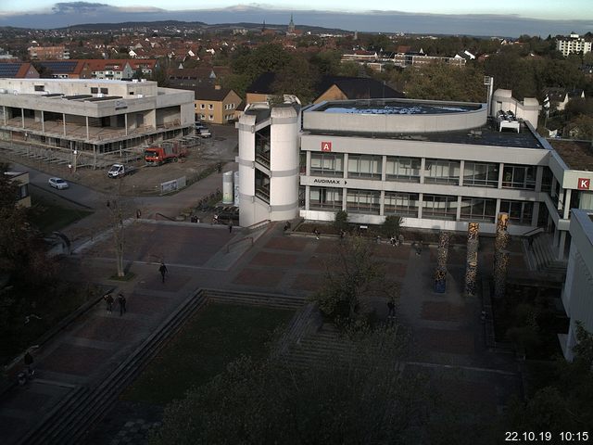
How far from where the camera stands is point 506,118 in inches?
2012

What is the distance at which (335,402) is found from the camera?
13.1 meters

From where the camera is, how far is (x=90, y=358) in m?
25.0

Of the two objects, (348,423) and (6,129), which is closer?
(348,423)

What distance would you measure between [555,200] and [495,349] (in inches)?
573

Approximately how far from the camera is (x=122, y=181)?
5691 cm

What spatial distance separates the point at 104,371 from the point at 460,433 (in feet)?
49.2

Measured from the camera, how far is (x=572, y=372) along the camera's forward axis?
42.2 feet

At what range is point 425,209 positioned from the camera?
42.9 metres

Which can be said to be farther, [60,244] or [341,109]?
[341,109]

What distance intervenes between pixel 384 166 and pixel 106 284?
62.3 feet

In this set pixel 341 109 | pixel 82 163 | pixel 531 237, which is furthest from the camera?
pixel 82 163

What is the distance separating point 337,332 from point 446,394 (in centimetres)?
635

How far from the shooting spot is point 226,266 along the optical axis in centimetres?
3534

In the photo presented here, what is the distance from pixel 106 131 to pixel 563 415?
6294 cm

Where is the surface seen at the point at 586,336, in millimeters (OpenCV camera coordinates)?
(5870, 2320, 13469)

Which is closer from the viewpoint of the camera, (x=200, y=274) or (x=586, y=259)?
(x=586, y=259)

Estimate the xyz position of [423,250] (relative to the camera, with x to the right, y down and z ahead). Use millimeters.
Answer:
(7401, 1642, 38594)

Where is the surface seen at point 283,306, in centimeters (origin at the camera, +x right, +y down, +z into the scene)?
(-62, 387, 3062)

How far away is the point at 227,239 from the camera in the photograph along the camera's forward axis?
132ft

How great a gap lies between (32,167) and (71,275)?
32.8m

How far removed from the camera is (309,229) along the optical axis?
42.4 m

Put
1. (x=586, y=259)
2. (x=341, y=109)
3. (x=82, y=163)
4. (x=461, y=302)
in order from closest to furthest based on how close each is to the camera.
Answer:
(x=586, y=259) < (x=461, y=302) < (x=341, y=109) < (x=82, y=163)
